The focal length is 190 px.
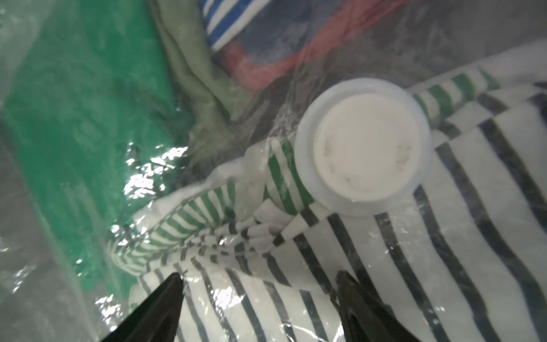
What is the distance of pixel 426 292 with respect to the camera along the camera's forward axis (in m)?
0.095

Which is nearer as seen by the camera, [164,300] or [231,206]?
[164,300]

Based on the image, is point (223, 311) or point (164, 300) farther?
point (223, 311)

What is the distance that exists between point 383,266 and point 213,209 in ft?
0.333

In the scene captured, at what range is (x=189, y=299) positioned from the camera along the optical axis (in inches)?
4.94

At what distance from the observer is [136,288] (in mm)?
141

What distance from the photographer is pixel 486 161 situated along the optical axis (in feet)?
0.287

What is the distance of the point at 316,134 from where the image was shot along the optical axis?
0.098 metres

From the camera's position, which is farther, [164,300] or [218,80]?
[218,80]

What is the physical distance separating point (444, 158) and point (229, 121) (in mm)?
116

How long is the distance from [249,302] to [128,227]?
98 millimetres

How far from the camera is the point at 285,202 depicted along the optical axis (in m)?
0.113

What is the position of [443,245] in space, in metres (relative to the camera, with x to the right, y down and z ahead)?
(0.088, 0.034, 0.095)

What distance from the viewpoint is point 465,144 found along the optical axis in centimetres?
9.0

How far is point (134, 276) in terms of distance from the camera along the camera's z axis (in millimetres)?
141

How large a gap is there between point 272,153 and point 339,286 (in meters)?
0.076

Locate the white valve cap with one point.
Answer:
(365, 144)

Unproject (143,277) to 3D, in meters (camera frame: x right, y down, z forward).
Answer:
(-0.090, 0.071, 0.138)
